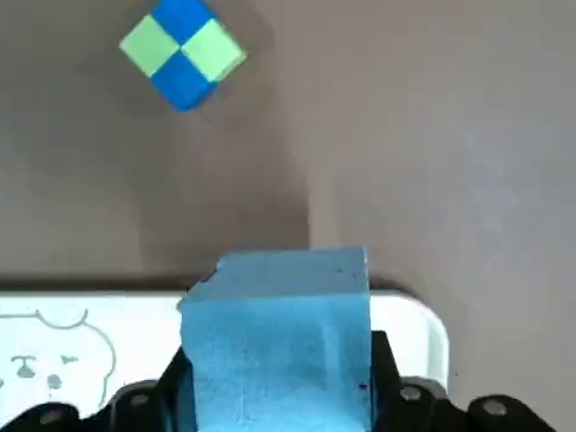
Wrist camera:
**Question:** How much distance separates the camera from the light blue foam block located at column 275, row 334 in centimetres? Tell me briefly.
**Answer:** About 12.5 cm from the camera.

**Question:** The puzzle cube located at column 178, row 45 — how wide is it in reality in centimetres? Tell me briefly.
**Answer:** It measures about 4.0 cm.

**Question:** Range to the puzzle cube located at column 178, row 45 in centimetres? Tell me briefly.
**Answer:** Somewhere near 20.1 cm.

